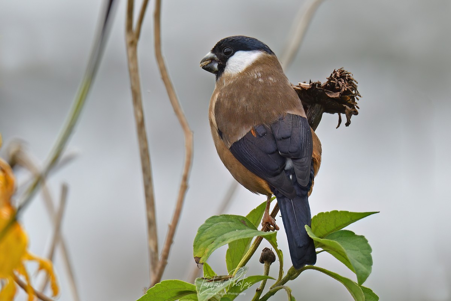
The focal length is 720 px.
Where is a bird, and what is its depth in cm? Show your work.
Position in the image: (265, 135)
Endpoints: (229, 37), (312, 263)
Size in the image = √((312 - 229)² + (263 - 37)²) = 241 px
True size ≈ 14.5 cm
Depth = focal length · true size / size in the image = 720 · 14.5 / 241 = 43.3 cm
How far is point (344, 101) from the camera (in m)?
0.35
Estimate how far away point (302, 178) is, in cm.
39.6
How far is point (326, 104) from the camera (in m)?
0.36
